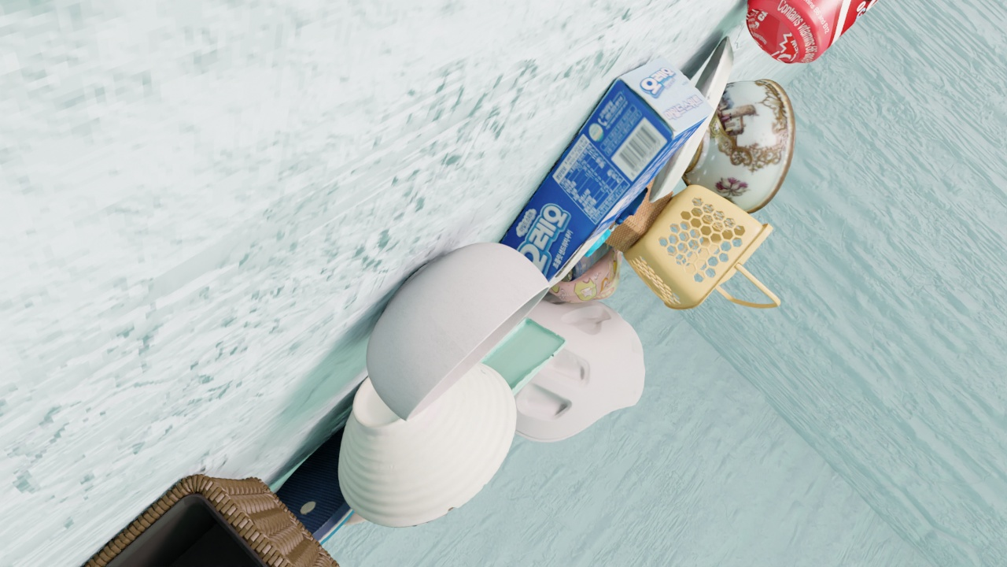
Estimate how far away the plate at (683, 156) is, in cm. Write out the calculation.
Edge pixels: (730, 39), (654, 202)
True span across the view: about 16.1 cm
Apparent span = sqrt((730 - 654)^2 + (202 - 39)^2) = 180 px
Focal length: about 720 px
Distance from the camera = focal length * true span / apparent span = 720 * 16.1 / 180 = 64.4 cm
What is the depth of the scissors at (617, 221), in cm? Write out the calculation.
Edge pixels: (584, 255), (648, 191)
True span across the view: about 9.1 cm
Apparent span = sqrt((648 - 584)^2 + (255 - 191)^2) = 91 px
Distance from the camera = focal length * true span / apparent span = 720 * 9.1 / 91 = 72.0 cm
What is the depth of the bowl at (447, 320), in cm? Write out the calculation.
Edge pixels: (377, 393), (522, 254)
True span across the view: about 13.3 cm
Apparent span = sqrt((522 - 377)^2 + (393 - 254)^2) = 201 px
Distance from the camera = focal length * true span / apparent span = 720 * 13.3 / 201 = 47.6 cm
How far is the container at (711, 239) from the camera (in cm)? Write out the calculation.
Edge pixels: (624, 252), (779, 304)
True span across the view: about 19.7 cm
Apparent span = sqrt((779 - 624)^2 + (304 - 252)^2) = 163 px
Distance from the camera = focal length * true span / apparent span = 720 * 19.7 / 163 = 87.0 cm
